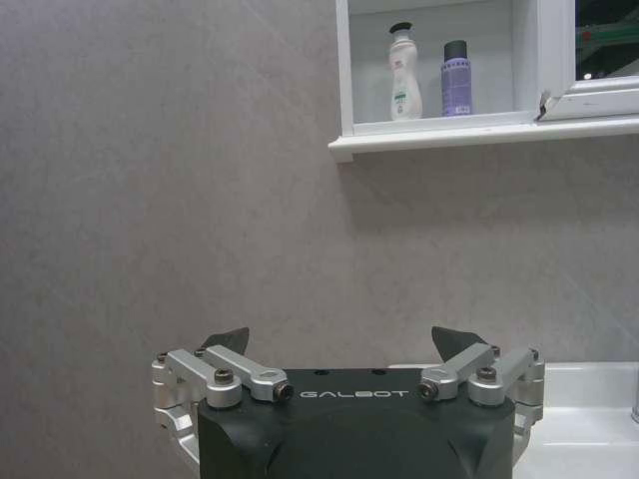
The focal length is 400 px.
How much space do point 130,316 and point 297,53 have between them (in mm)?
585

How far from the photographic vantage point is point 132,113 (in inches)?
28.62

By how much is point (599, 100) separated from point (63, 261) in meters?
0.951

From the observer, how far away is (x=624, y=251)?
63.9 cm

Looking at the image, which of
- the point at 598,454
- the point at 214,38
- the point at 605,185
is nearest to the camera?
the point at 598,454

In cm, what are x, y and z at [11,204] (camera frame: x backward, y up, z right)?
(-77.6, 8.0, -62.2)

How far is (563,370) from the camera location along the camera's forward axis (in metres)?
0.642

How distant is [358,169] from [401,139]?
0.139m

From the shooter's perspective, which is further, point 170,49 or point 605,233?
point 170,49

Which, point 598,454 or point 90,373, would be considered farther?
point 90,373

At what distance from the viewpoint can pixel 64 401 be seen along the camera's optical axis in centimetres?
79.7

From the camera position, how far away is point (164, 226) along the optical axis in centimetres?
73.7

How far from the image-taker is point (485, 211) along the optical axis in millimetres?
661

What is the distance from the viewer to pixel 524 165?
2.124 feet

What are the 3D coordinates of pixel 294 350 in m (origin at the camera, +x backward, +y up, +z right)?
(-0.725, -0.197, -0.051)

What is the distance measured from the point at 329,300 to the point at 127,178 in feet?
1.467

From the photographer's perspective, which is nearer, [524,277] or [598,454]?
[598,454]

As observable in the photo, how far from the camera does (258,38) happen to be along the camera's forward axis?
0.686m

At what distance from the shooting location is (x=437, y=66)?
0.651 meters

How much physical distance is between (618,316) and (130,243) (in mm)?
879

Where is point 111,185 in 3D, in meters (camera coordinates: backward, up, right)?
(-0.744, 0.113, -0.402)

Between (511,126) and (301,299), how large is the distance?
438 mm

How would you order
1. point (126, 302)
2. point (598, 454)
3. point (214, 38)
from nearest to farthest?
point (598, 454), point (214, 38), point (126, 302)
